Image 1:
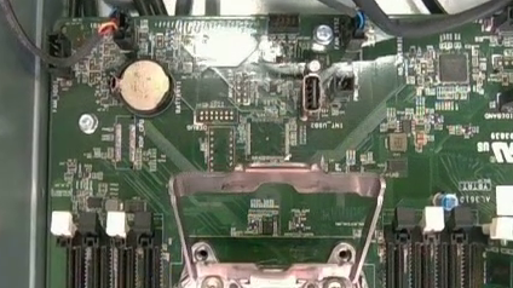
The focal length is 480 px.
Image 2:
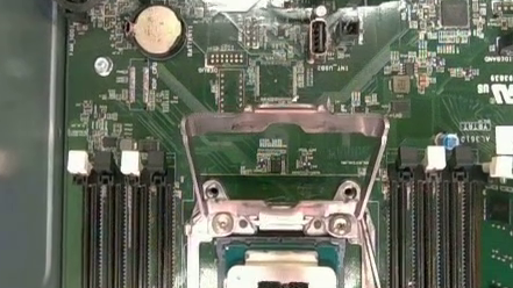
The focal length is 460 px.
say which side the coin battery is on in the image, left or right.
left
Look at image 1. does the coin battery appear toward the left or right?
left
